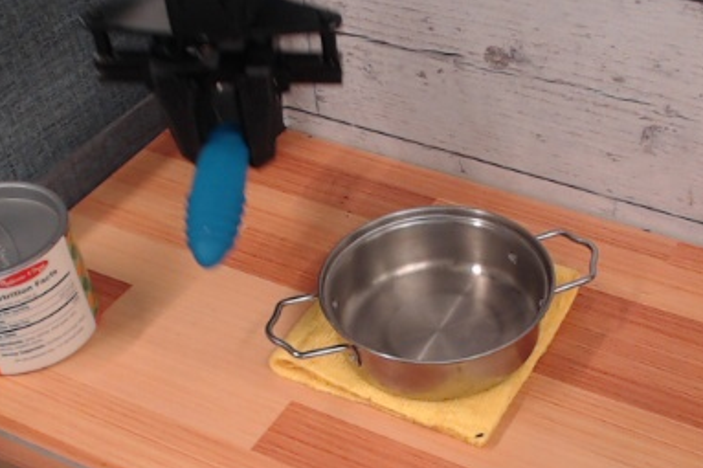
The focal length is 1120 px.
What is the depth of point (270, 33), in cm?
43.6
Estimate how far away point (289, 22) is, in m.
0.44
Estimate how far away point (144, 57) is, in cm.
45.5
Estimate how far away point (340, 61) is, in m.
0.46
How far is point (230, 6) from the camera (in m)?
0.42
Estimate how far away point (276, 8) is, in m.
0.45
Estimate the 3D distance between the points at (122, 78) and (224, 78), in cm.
4.2
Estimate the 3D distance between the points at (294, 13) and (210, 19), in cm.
3.5
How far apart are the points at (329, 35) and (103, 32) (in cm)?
8.9
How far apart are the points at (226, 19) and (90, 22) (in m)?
0.06
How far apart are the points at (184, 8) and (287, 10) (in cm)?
4.2
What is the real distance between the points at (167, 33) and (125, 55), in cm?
3.0
